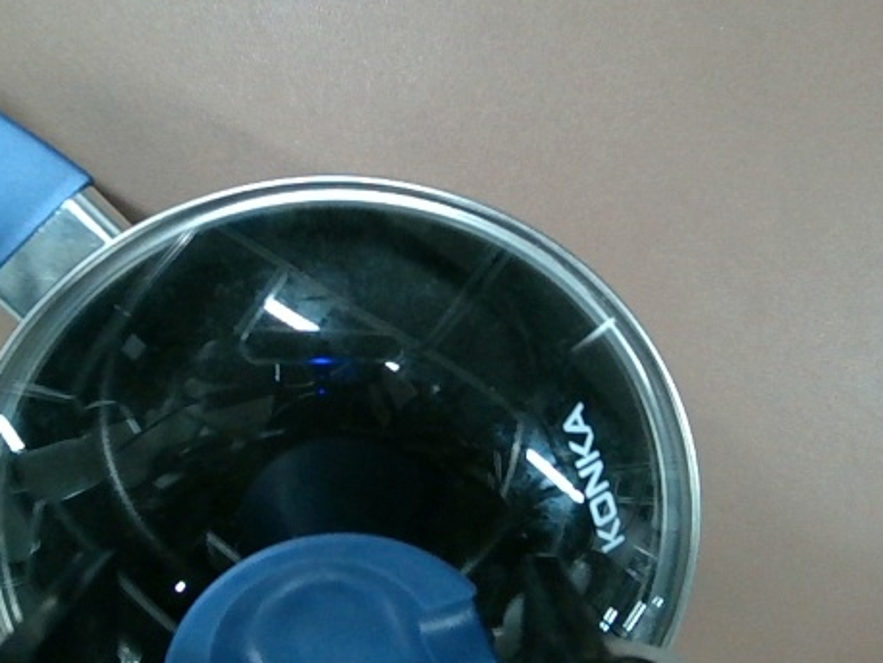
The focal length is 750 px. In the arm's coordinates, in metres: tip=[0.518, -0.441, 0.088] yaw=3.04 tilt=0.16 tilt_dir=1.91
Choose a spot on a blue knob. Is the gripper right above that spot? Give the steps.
Blue knob: pixel (340, 638)
Spot straight below the gripper: (323, 574)
Offset right in the image ~ 0.003 m
Offset up in the image ~ 0.011 m, after correcting for the viewing angle (in raw pixels, the point is below the landing spot)
Image right, in the arm's axes = (cos(yaw), sin(yaw)) = (cos(3.04), sin(3.04)) = (-0.995, 0.101)
Image up, in the arm's axes = (-sin(yaw), cos(yaw)) = (-0.101, -0.995)
Move = offset right * image right + offset up * image up = 0.003 * (-0.995, 0.101) + 0.011 * (-0.101, -0.995) = (-0.004, -0.011) m
Target = tip + move = (0.518, -0.441) + (-0.004, -0.011) = (0.514, -0.452) m
Length of the move = sqrt((-0.004)**2 + (-0.011)**2) = 0.012 m
Lined up (within 0.02 m)? 0.012 < 0.02, so yes
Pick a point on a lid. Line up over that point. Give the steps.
Lid: pixel (297, 359)
Spot straight below the gripper: (323, 574)
Offset right in the image ~ -0.004 m
Offset up in the image ~ 0.043 m
Image right, in the arm's axes = (cos(yaw), sin(yaw)) = (cos(3.04), sin(3.04)) = (-0.995, 0.101)
Image up, in the arm's axes = (-sin(yaw), cos(yaw)) = (-0.101, -0.995)
Move = offset right * image right + offset up * image up = -0.004 * (-0.995, 0.101) + 0.043 * (-0.101, -0.995) = (0.000, -0.043) m
Target = tip + move = (0.518, -0.441) + (0.000, -0.043) = (0.518, -0.484) m
Length of the move = sqrt(0.000**2 + (-0.043)**2) = 0.043 m
Lined up before the move (within 0.02 m)? 0.043 >= 0.02, so no
